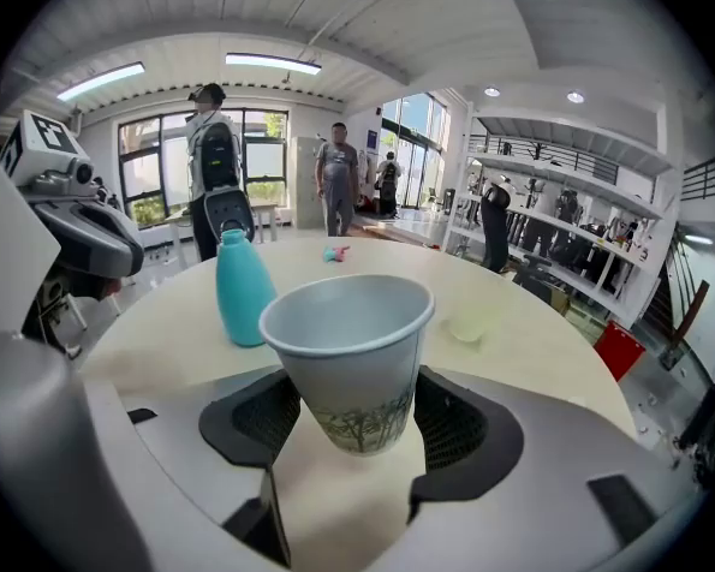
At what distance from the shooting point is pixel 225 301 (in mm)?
181

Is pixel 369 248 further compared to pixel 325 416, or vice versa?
pixel 369 248

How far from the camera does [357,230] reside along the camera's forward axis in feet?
11.431

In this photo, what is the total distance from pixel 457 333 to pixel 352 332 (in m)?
0.229

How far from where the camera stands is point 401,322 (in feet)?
0.320

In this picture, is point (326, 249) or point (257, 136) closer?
point (326, 249)

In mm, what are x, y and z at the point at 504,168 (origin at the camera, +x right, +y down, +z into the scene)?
(1618, -1273, 1445)

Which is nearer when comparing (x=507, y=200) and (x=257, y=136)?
(x=507, y=200)

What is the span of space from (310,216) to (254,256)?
3831mm

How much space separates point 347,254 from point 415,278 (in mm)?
211

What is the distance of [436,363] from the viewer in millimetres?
216

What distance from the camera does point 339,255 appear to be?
1.521 feet

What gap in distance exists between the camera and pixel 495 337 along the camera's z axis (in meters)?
0.260

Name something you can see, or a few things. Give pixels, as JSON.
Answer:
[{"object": "cup", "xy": [351, 359]}]

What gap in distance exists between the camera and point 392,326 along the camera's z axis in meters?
0.101

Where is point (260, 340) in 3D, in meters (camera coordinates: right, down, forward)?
(-0.124, 0.070, 0.210)

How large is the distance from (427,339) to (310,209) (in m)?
3.860

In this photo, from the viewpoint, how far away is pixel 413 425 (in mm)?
147
